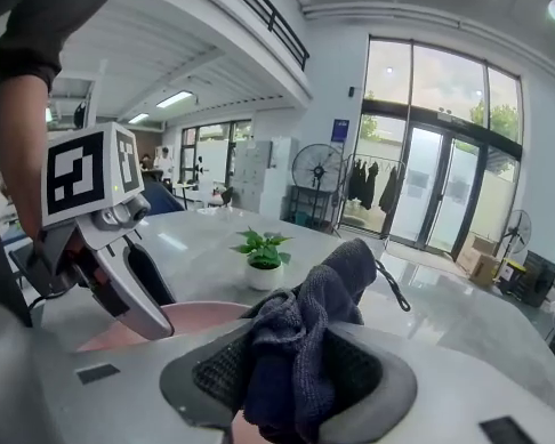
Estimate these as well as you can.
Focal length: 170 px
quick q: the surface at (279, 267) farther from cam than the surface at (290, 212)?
no
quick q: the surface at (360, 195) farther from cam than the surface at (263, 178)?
no
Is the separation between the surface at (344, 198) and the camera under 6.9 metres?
yes
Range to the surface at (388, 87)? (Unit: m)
2.55 metres
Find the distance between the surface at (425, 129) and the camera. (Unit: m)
2.40 metres
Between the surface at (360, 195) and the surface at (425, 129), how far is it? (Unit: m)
1.89 metres
